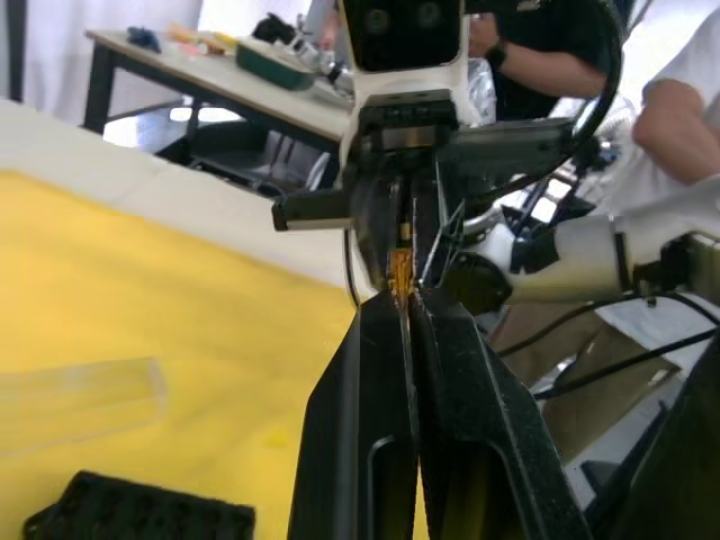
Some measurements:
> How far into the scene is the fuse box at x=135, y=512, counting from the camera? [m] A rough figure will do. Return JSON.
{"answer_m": 0.20}
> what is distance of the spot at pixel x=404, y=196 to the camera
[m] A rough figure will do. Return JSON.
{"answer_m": 0.16}
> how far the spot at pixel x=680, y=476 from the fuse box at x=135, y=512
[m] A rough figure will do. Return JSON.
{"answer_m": 0.32}
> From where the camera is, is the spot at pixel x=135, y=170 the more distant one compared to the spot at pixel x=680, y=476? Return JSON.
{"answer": true}
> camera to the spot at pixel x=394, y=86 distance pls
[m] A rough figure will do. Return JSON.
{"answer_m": 0.18}
